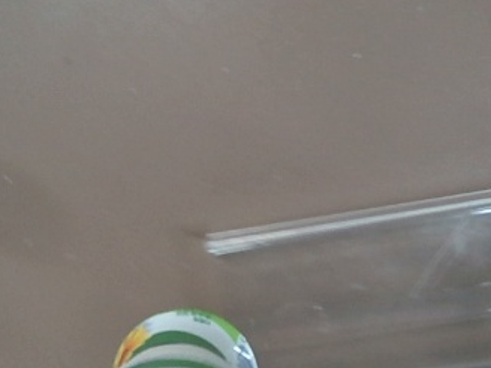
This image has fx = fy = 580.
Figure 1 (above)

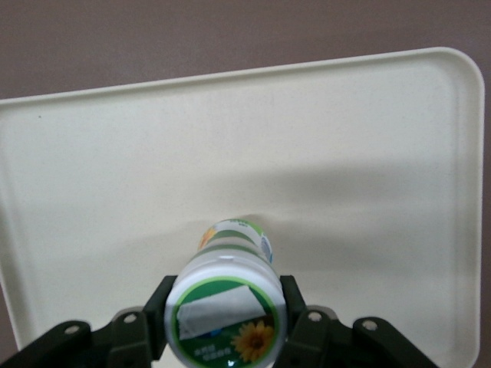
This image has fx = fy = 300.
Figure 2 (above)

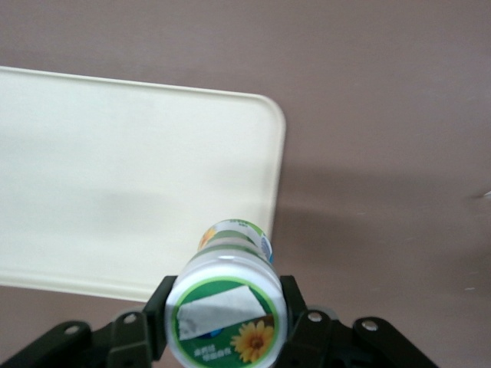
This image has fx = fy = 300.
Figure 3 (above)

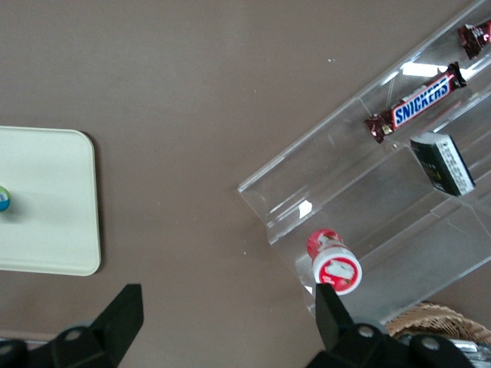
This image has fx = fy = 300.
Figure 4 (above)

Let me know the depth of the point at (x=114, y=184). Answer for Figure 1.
15.7 inches
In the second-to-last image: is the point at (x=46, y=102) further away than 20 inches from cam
No
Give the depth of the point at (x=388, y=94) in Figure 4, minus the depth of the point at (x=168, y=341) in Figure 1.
11.4 inches
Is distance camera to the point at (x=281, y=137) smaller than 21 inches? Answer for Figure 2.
Yes
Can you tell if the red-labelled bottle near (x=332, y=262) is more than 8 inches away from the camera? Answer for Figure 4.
Yes
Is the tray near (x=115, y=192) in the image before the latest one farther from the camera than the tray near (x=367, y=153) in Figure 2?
Yes
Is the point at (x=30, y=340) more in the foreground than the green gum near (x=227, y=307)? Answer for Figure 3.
No
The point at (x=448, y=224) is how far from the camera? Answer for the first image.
16.0 inches
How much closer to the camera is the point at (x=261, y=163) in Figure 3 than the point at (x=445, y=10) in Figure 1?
2.1 inches
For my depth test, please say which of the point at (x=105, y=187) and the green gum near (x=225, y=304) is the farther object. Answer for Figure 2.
The point at (x=105, y=187)
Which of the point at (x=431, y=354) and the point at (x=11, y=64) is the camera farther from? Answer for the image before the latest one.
The point at (x=431, y=354)
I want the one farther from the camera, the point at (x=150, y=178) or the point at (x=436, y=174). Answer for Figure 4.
The point at (x=150, y=178)
